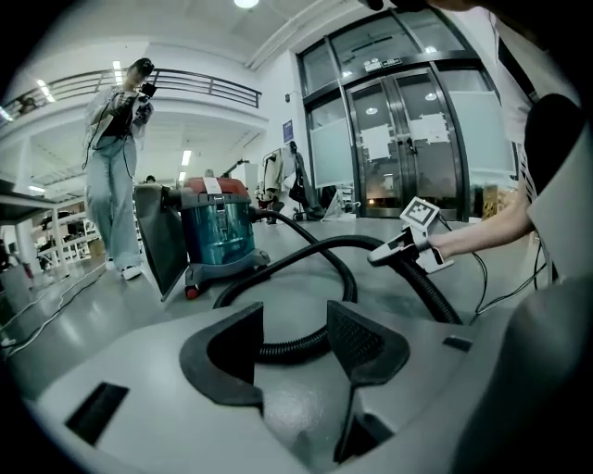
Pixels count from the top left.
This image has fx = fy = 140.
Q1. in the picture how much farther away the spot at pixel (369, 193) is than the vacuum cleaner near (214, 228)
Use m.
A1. 1.75 meters

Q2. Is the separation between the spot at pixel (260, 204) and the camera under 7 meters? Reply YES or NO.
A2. YES

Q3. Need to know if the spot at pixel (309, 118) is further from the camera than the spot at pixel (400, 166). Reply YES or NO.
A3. YES

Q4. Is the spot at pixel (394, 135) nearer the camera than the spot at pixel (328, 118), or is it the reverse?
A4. the spot at pixel (394, 135)

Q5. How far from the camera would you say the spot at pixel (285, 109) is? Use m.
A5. 2.56 meters

